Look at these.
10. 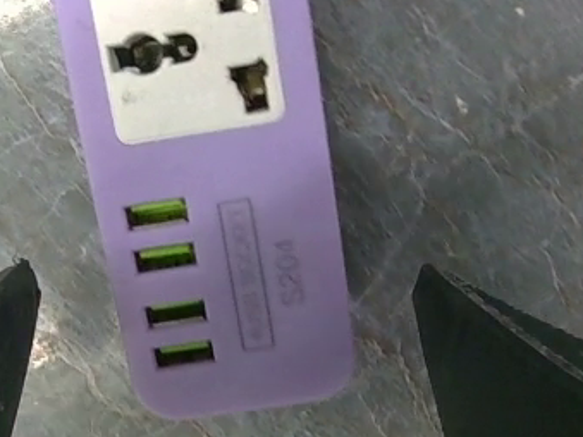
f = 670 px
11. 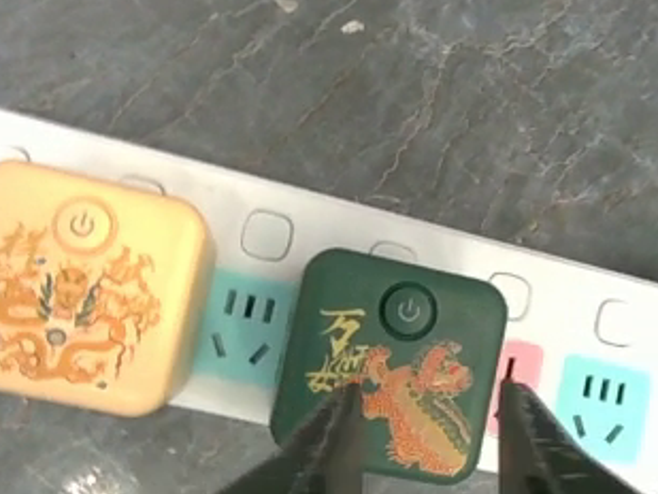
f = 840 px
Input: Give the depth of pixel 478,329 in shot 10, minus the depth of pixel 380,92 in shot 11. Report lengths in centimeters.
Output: -20.5 centimetres.
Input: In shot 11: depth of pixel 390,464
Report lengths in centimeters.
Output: 21.6 centimetres.
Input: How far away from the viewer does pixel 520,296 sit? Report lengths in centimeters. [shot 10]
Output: 17.8 centimetres.
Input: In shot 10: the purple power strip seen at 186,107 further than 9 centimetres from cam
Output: Yes.
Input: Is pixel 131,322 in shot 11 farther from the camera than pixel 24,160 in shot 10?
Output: Yes.
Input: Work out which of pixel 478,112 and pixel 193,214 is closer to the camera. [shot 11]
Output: Pixel 193,214.
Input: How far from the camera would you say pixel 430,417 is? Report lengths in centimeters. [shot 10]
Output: 18.3 centimetres.
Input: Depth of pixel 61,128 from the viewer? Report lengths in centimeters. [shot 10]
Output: 16.1 centimetres.
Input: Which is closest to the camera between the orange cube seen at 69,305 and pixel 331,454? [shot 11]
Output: Pixel 331,454.
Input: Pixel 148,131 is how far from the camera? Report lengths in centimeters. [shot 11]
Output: 31.0 centimetres.
